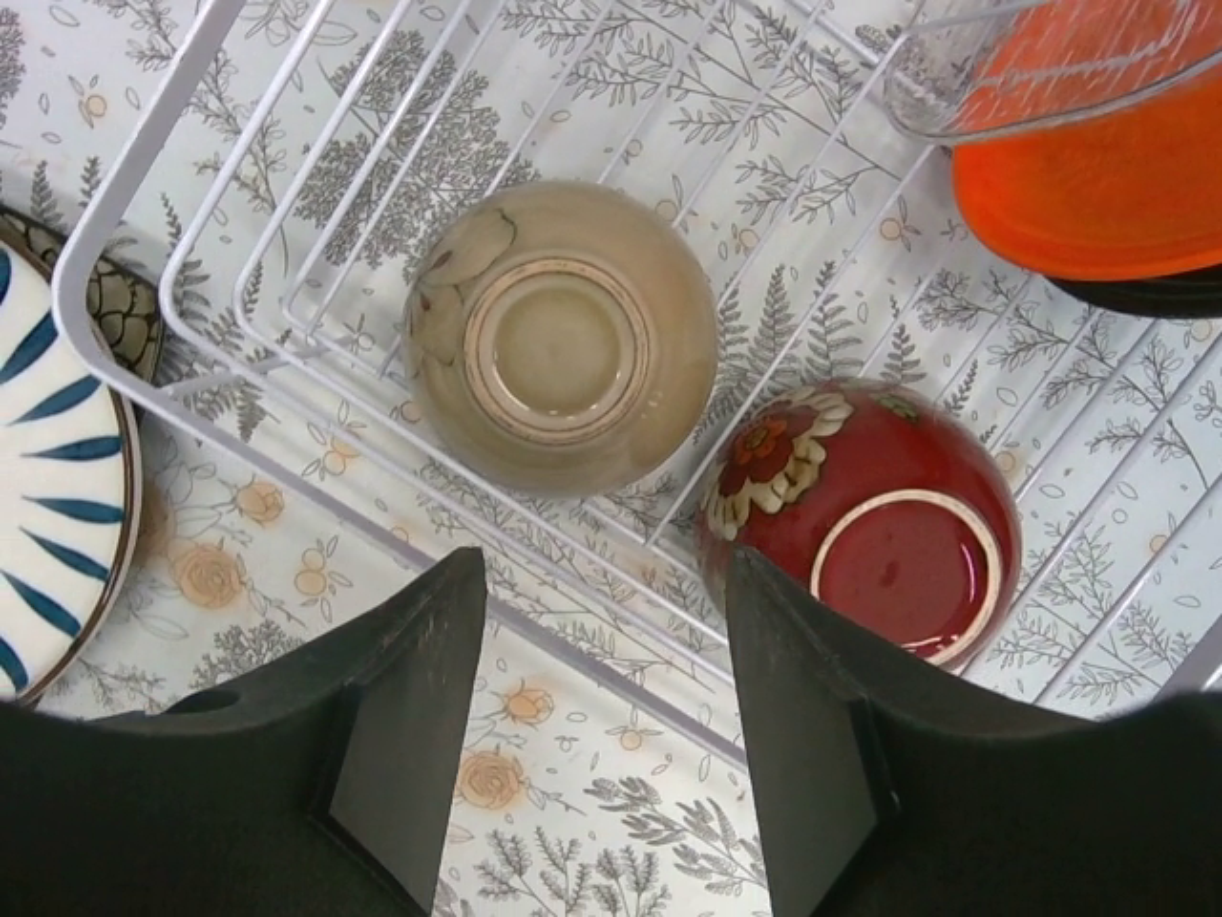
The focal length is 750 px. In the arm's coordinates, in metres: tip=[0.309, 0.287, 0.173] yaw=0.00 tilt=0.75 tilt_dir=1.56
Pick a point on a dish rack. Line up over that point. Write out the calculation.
Dish rack: pixel (816, 234)
Going straight down, the gripper lands at: (605, 495)
Offset right in the image ≈ 0.082 m
Offset up in the image ≈ 0.093 m
Image right, in the arm's axes = (cos(yaw), sin(yaw)) = (cos(0.00), sin(0.00)) = (1.000, 0.000)
Image up, in the arm's axes = (-sin(yaw), cos(yaw)) = (0.000, 1.000)
Move = offset right × image right + offset up × image up = 0.082 × (1.000, 0.000) + 0.093 × (0.000, 1.000) = (0.082, 0.093) m
Goal = tip + move = (0.309, 0.287) + (0.082, 0.093) = (0.391, 0.380) m
Length of the move = √(0.082² + 0.093²) = 0.124 m
Already lined up (within 0.02 m)? 0.124 ≥ 0.02, so no
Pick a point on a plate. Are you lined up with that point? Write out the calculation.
Plate: pixel (69, 449)
Going straight down, the gripper lands at: (605, 495)
Offset right in the image ≈ -0.196 m
Offset up in the image ≈ 0.011 m
Image right, in the arm's axes = (cos(yaw), sin(yaw)) = (cos(0.00), sin(0.00)) = (1.000, 0.000)
Image up, in the arm's axes = (-sin(yaw), cos(yaw)) = (0.000, 1.000)
Move = offset right × image right + offset up × image up = -0.196 × (1.000, 0.000) + 0.011 × (0.000, 1.000) = (-0.196, 0.011) m
Goal = tip + move = (0.309, 0.287) + (-0.196, 0.011) = (0.113, 0.298) m
Length of the move = √((-0.196)² + 0.011²) = 0.196 m
Lined up (within 0.02 m)? 0.196 ≥ 0.02, so no
